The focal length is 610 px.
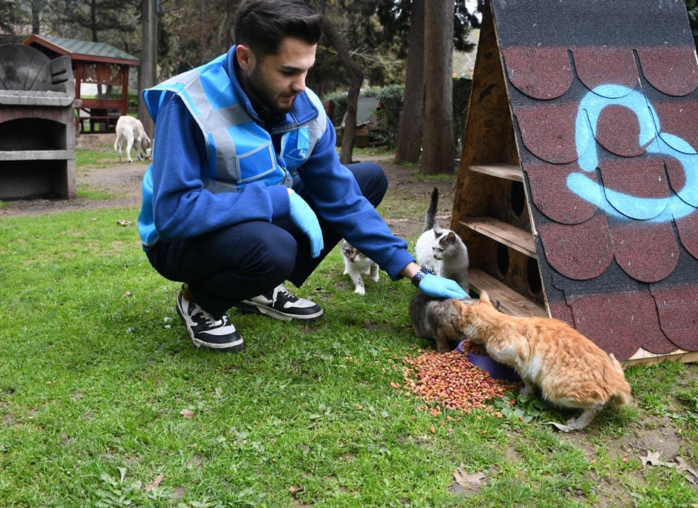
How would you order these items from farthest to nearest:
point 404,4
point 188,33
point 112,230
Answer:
point 188,33, point 404,4, point 112,230

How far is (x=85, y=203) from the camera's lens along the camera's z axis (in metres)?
8.75

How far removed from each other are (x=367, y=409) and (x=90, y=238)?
15.2 ft

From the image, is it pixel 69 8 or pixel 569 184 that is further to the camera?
pixel 69 8

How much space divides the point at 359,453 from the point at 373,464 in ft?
0.31

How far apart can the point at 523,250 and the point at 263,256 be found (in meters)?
1.51

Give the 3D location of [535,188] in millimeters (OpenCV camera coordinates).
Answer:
(987, -348, 3288)

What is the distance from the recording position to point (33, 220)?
7253mm

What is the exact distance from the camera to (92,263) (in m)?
5.29

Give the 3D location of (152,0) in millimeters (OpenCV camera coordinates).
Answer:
(-5669, -7339, 17590)

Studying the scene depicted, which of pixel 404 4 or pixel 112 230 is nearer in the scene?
pixel 112 230

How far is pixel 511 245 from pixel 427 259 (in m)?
0.99

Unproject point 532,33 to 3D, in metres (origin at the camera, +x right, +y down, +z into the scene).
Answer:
(1.05, -1.27, 3.57)

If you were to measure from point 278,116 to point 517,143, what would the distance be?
1.29 meters

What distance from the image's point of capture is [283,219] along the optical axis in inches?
135

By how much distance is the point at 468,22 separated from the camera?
656 inches

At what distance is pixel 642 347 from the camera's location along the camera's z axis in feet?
10.4

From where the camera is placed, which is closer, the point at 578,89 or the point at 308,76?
the point at 578,89

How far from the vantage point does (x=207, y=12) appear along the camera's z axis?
26.2 meters

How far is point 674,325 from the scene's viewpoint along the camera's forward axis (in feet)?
10.6

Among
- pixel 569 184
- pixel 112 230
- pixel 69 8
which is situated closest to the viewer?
pixel 569 184

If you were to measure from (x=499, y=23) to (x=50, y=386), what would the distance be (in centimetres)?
310

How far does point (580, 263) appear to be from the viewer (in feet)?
10.5
